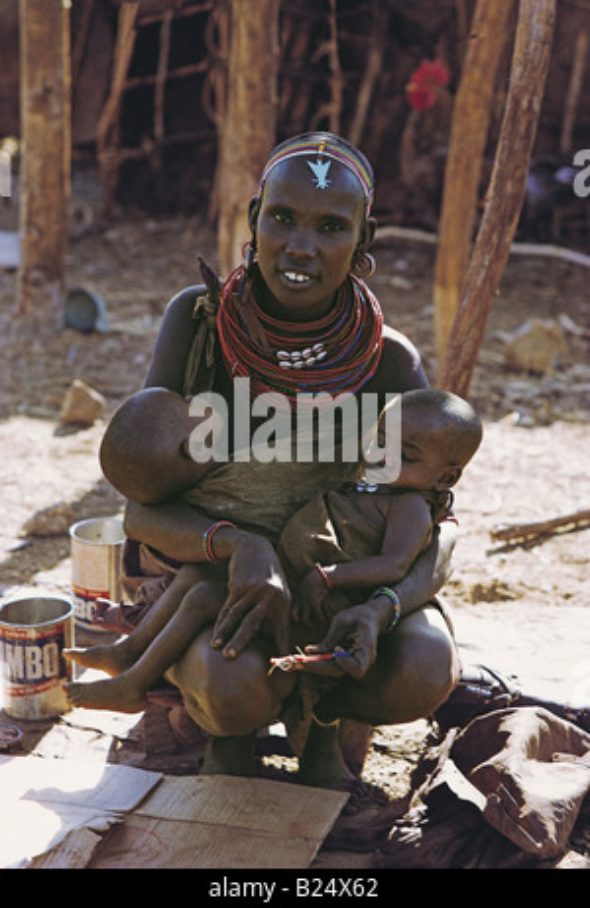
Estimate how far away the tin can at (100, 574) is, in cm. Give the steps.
Endpoints: (96, 517), (100, 632)
Physical size ≈ 36.7 cm
Apparent size = √((100 - 96)² + (632 - 517)²) = 115 px
Focal length ≈ 1070 px
Depth = focal length · physical size / apparent size = 1070 · 36.7 / 115 = 341.5 cm
